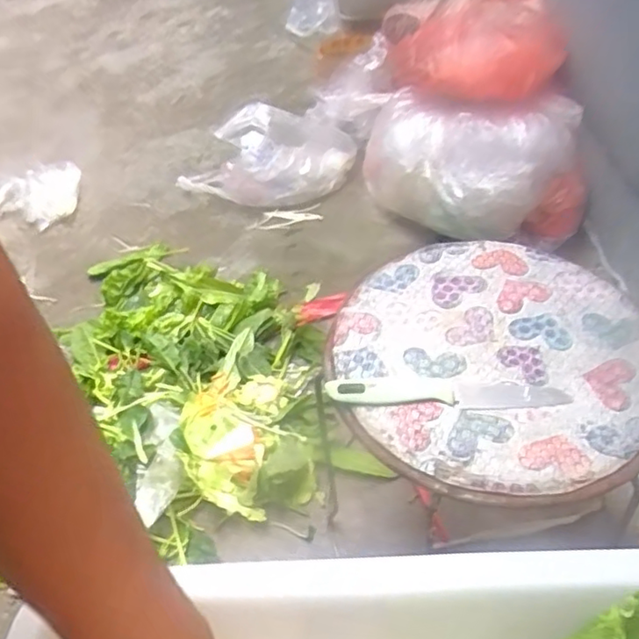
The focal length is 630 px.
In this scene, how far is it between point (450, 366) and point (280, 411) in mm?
422

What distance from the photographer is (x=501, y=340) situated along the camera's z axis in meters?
0.630

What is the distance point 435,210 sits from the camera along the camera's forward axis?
1236mm

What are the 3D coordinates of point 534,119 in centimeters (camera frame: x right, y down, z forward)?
(39.0, -36.3, 115.3)

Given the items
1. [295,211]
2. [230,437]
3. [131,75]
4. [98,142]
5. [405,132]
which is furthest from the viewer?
[131,75]

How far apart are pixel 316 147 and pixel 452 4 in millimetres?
437

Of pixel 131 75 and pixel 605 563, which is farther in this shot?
pixel 131 75

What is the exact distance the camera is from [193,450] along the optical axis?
2.905 ft

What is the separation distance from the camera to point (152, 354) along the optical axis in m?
1.045

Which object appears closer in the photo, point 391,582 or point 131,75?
point 391,582

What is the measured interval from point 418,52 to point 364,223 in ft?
1.196

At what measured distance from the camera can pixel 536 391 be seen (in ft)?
1.895

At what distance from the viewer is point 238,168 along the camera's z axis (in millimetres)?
1416

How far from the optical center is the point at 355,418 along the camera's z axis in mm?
569

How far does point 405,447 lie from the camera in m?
0.542

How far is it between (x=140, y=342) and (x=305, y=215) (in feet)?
1.668

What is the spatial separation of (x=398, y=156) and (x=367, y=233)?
18.0 cm

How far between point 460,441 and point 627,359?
0.190m

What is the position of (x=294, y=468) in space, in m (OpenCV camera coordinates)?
(-0.034, 0.203, 0.865)

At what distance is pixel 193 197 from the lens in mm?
1476

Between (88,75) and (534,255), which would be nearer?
(534,255)

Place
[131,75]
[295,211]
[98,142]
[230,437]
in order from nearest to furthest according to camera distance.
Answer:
[230,437] → [295,211] → [98,142] → [131,75]

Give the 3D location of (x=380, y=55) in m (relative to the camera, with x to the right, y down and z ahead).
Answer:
(0.143, -0.618, 1.486)
